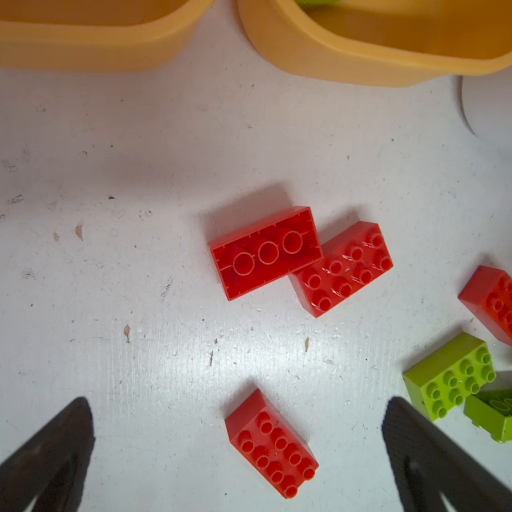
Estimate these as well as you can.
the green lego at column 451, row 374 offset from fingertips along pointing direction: 10.0 centimetres
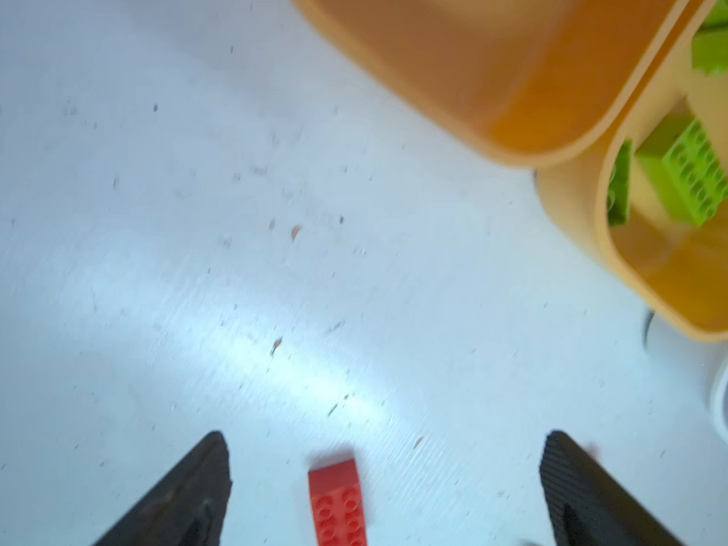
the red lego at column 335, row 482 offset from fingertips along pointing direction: 8.9 centimetres
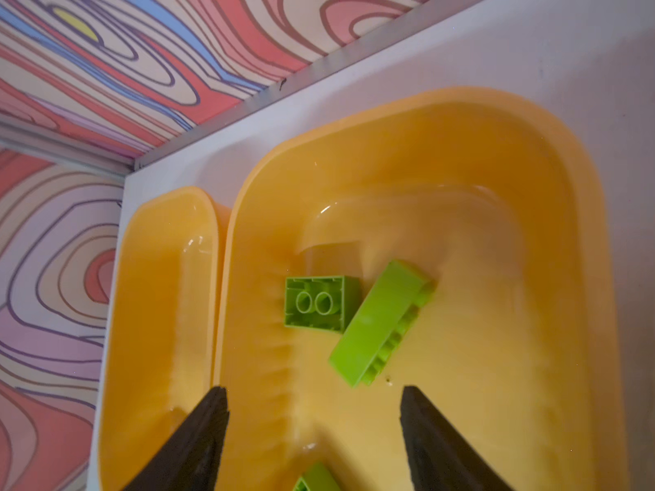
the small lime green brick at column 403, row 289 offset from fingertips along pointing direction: 4.8 centimetres
